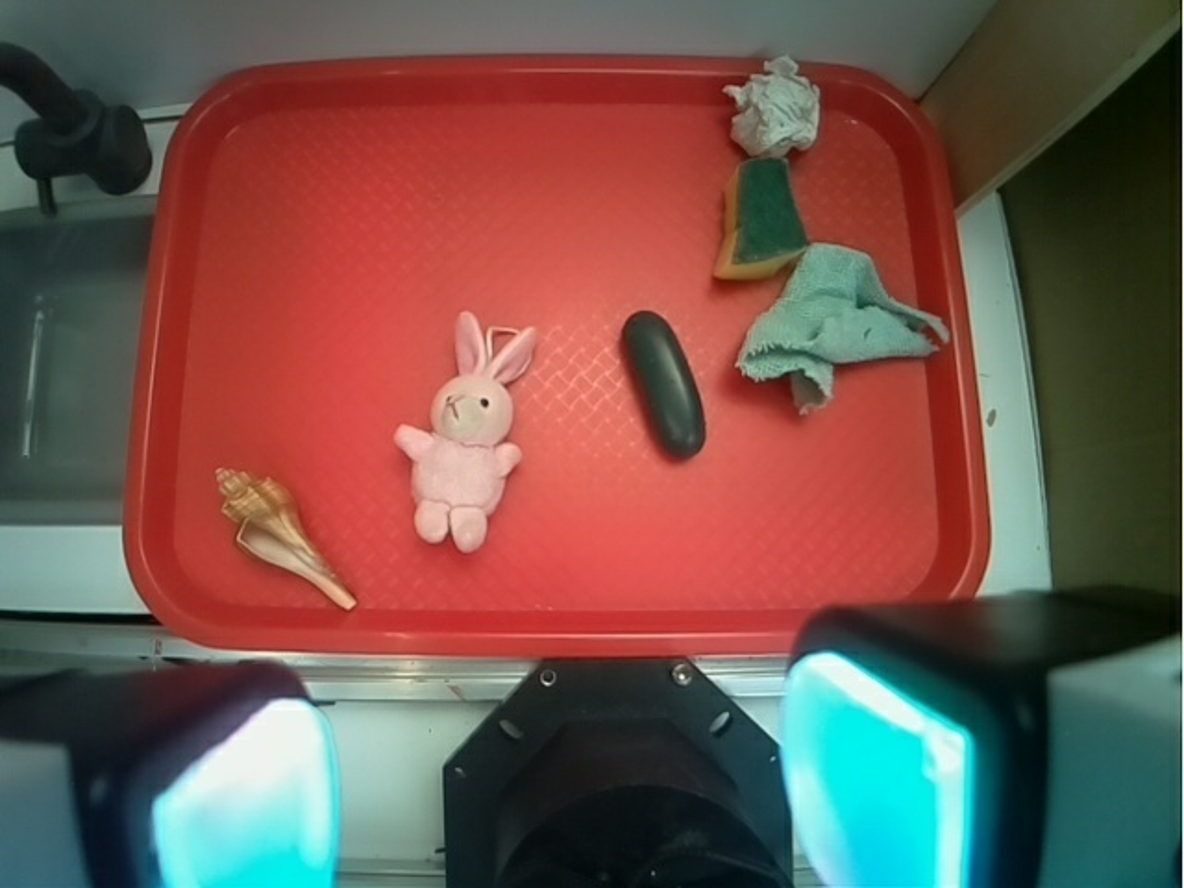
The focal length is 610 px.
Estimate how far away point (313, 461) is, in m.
0.292
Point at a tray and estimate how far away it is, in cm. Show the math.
Pixel: (335, 206)
Opposite edges: (556, 58), (556, 655)
Size in pixels = 655 − 58 = 597 px
True size ≈ 29.8 cm
Depth = focal length × true size / size in pixels = 610 × 29.8 / 597 = 30.4 cm
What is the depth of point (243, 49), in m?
0.300
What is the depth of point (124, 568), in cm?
28.8
